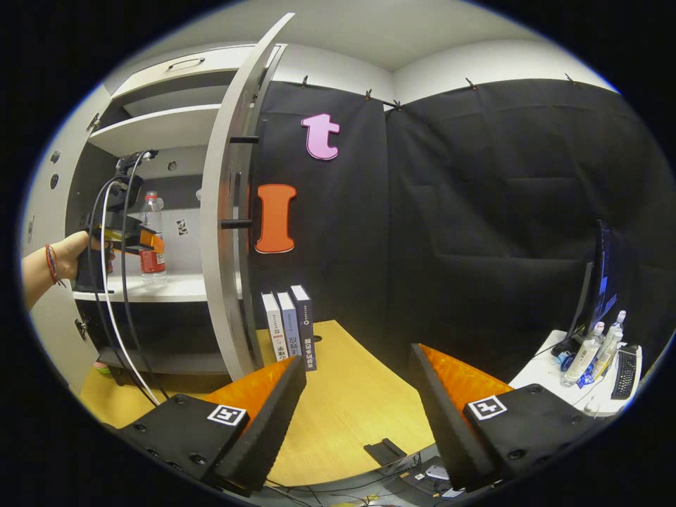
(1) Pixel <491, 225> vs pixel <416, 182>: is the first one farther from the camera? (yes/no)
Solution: No
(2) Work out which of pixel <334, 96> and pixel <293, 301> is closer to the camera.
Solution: Pixel <293, 301>
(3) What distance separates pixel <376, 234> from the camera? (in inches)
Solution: 47.8 inches
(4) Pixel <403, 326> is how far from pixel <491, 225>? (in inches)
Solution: 30.3 inches
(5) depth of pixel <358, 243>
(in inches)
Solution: 46.5 inches
